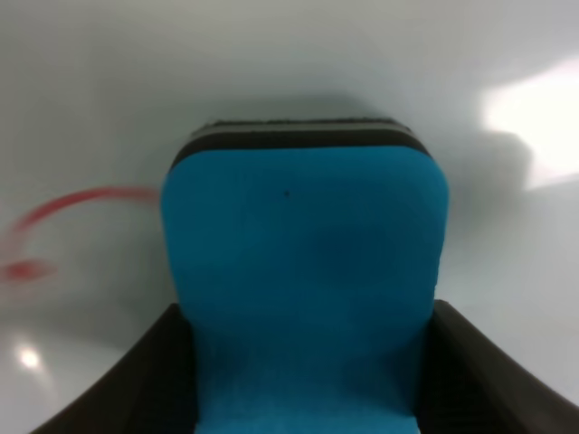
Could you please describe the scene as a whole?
A blue object with rounded corners and a black layer along its far edge is positioned between two dark gripper fingers. Behind it is a blurry, pale grey, glossy surface with bright reflections. A curved red mark appears on the left side.

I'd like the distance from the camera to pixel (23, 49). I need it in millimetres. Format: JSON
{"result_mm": 119}

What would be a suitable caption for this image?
Gripper with a blue object before a glossy surface

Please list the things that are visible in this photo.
Blue block-like object, dark gripper fingers, pale glossy surface, red mark.

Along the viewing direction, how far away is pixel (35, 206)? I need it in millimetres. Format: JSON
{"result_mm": 135}

